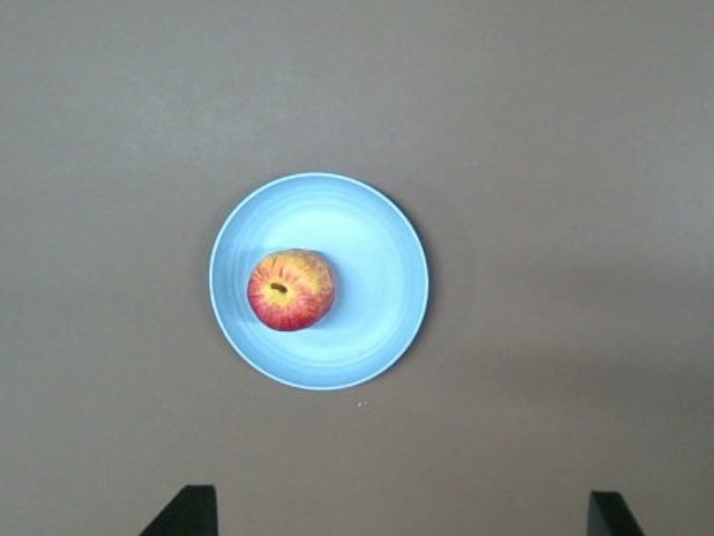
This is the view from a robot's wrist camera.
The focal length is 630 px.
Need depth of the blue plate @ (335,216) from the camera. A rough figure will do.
The range from the camera to the blue plate @ (335,216) is 58 centimetres.

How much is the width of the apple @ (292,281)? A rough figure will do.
A gripper closing on the apple @ (292,281) needs an opening of about 7 centimetres.

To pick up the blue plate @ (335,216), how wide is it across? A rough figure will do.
The blue plate @ (335,216) measures 20 centimetres across.

